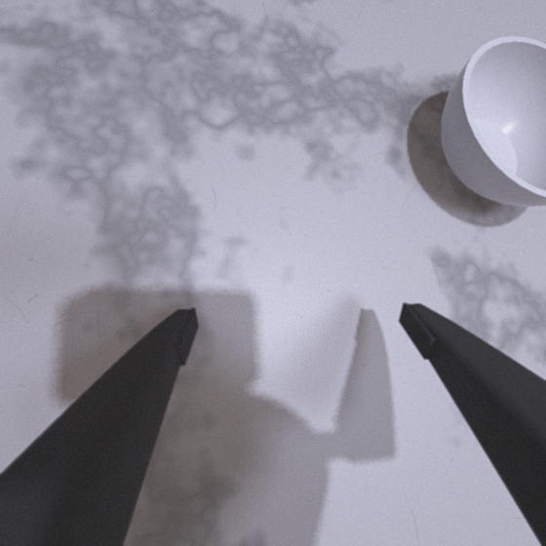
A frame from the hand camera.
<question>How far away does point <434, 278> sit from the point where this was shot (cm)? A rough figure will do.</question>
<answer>14 cm.</answer>
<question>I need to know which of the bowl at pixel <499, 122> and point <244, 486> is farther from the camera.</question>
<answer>The bowl at pixel <499, 122>.</answer>
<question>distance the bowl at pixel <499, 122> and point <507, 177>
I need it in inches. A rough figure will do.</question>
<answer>3 in.</answer>
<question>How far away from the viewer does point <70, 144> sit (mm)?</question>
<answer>120 mm.</answer>
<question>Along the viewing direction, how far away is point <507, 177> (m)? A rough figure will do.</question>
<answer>0.12 m.</answer>
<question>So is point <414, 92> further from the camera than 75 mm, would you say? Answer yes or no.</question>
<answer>Yes.</answer>
